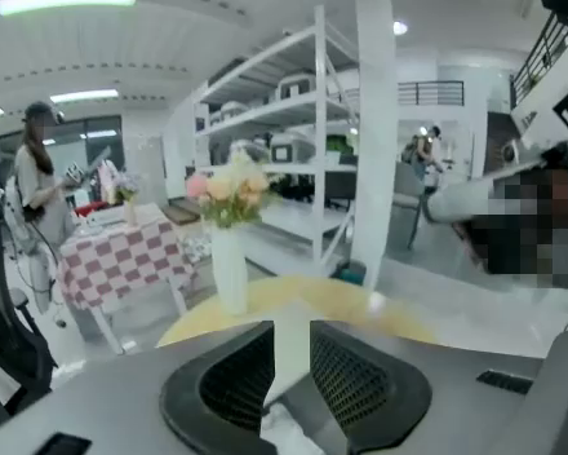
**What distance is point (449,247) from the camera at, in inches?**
66.3 inches

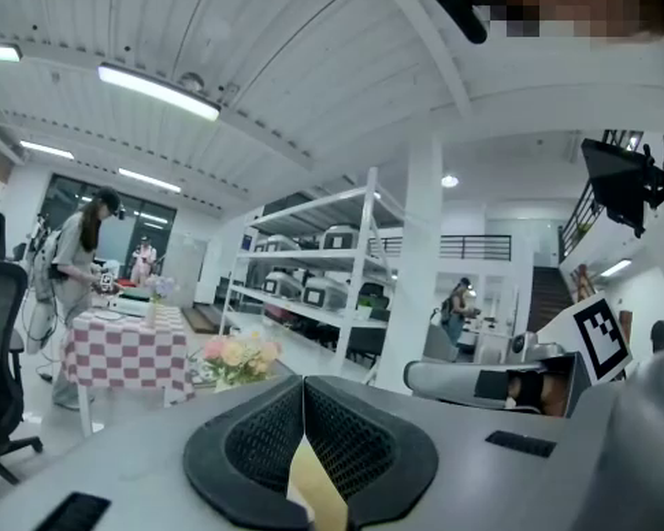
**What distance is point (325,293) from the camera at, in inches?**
63.1 inches

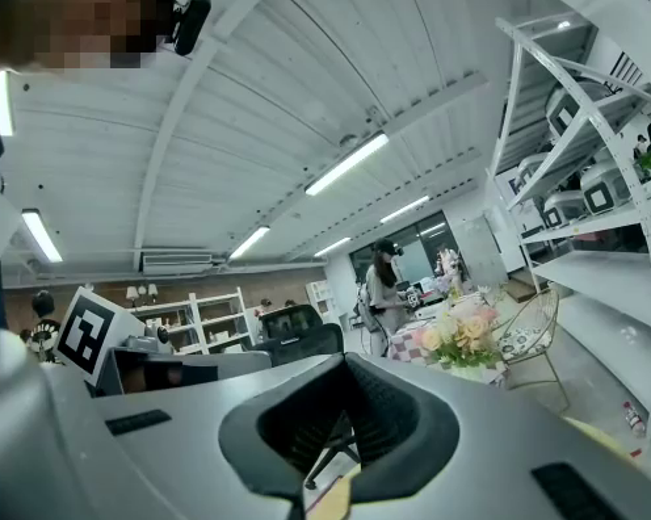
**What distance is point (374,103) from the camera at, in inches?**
69.8 inches

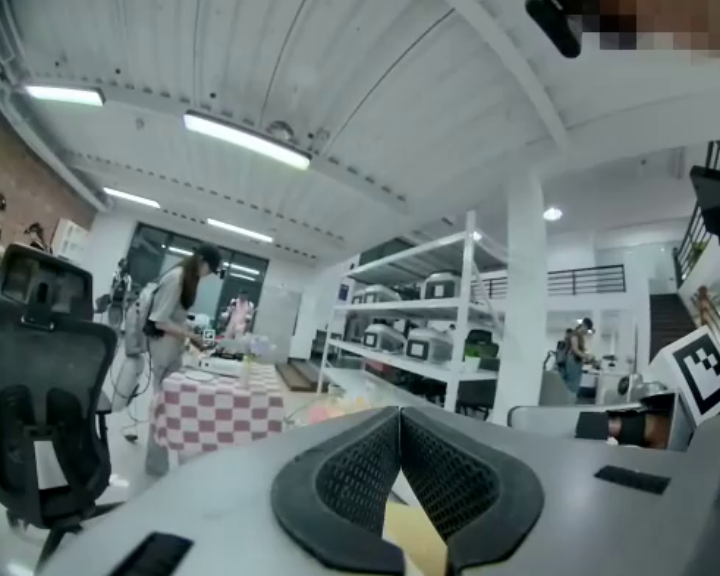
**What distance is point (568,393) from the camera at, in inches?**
43.2 inches

